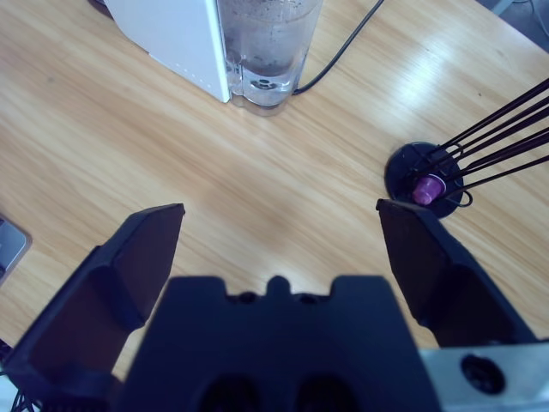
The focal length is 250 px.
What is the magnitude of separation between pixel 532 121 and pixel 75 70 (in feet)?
1.645

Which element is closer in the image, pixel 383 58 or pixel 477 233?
pixel 477 233

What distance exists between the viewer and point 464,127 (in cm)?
37.5

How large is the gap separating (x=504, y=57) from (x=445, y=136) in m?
0.199

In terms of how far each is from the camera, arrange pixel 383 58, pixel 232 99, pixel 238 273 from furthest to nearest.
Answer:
pixel 383 58 → pixel 232 99 → pixel 238 273

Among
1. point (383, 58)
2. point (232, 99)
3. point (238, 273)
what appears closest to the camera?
point (238, 273)

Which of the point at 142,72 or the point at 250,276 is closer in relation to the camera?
the point at 250,276

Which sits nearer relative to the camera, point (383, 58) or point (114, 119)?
point (114, 119)

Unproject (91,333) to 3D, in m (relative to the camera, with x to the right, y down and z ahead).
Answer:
(-0.052, 0.032, 0.069)

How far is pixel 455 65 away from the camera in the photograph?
391mm

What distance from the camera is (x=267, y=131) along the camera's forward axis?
13.47 inches

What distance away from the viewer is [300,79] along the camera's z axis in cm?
35.9

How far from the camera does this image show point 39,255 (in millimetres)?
287

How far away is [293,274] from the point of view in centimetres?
31.5

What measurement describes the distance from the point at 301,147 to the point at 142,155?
20.3cm

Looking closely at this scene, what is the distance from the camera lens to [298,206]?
33.0 cm

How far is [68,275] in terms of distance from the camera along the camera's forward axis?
287 mm

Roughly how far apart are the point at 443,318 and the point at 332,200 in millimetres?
262

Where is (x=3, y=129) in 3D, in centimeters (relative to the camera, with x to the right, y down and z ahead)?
(-35.1, -11.2, 30.6)

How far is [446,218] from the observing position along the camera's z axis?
34.8 centimetres

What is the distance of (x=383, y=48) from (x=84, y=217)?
0.470 metres

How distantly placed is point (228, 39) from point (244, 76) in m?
0.041

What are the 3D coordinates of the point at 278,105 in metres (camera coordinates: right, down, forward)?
(-0.003, -0.145, 0.328)
